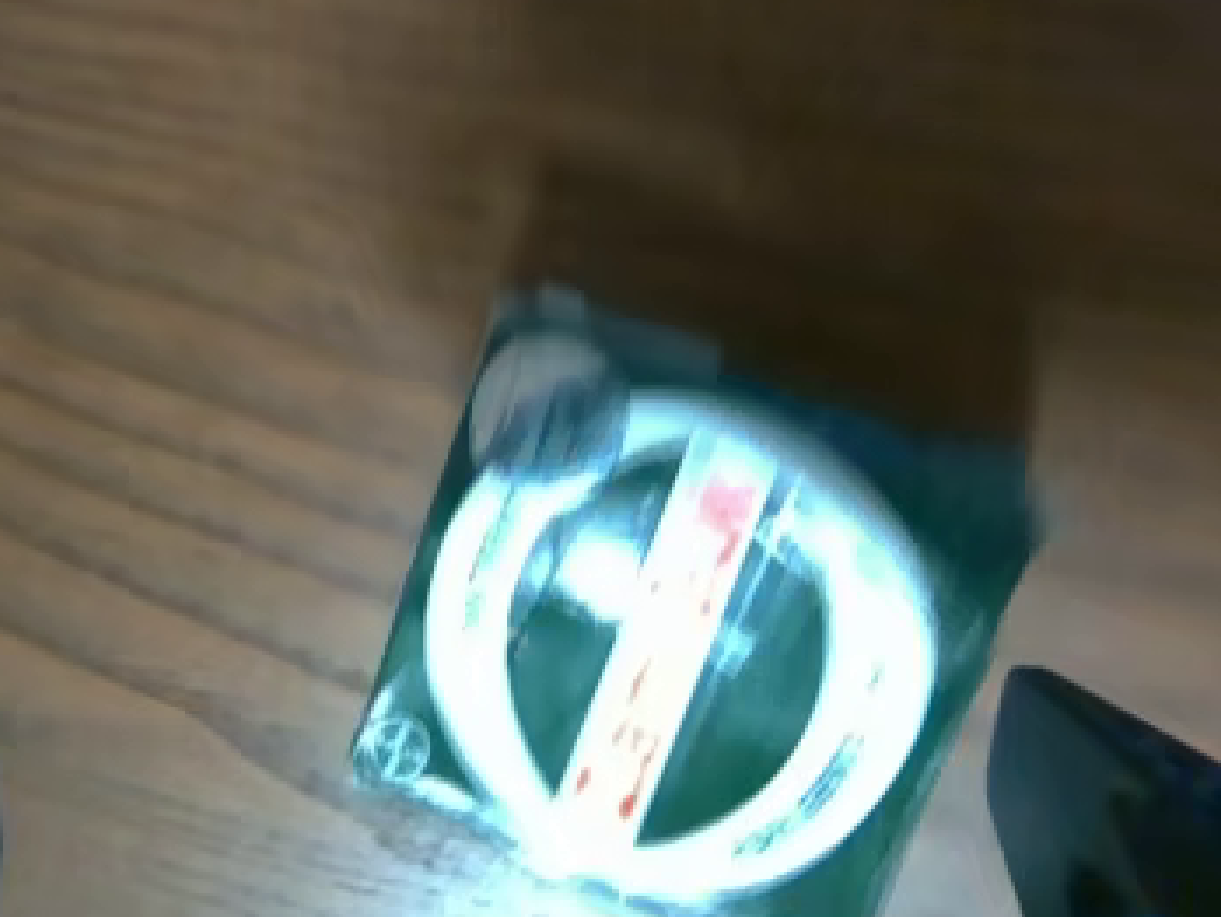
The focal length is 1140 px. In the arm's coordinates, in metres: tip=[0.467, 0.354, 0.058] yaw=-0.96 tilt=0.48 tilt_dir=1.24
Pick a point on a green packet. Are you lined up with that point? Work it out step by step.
Green packet: at (718, 565)
Going straight down, the gripper lands at: (543, 680)
Error right in the picture ≈ 0.019 m
Error up in the picture ≈ 0.015 m
Picture right, in the arm's axes = (cos(yaw), sin(yaw)) = (cos(-0.96), sin(-0.96)) = (0.574, -0.819)
Picture up, in the arm's axes = (-sin(yaw), cos(yaw)) = (0.819, 0.574)
Move = error right · picture right + error up · picture up = 0.019 · (0.574, -0.819) + 0.015 · (0.819, 0.574) = (0.023, -0.007) m
New position = tip + move = (0.467, 0.354) + (0.023, -0.007) = (0.490, 0.347) m
Length of the move = √(0.023² + (-0.007)²) = 0.024 m
Lined up (within 0.02 m)? 0.024 ≥ 0.02, so no
